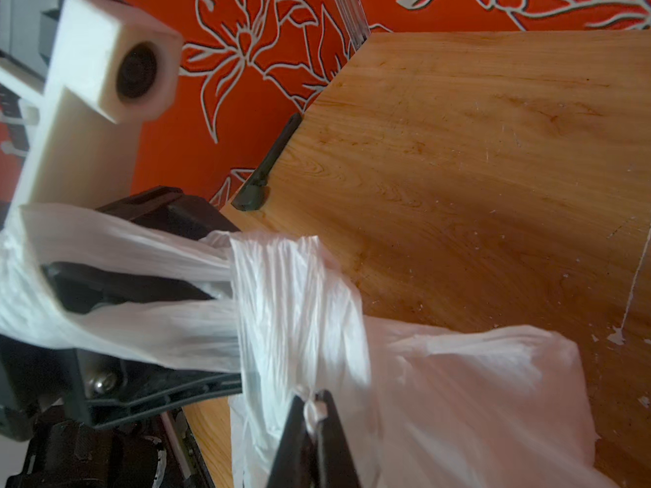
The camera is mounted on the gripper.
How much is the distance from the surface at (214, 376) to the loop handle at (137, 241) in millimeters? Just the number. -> 55
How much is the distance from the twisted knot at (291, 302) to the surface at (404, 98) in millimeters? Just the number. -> 522
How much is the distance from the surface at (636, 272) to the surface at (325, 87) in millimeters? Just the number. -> 580
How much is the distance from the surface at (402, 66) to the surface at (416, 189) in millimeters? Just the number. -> 286
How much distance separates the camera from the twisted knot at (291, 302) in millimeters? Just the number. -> 120
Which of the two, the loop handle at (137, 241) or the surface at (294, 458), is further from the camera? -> loop handle at (137, 241)
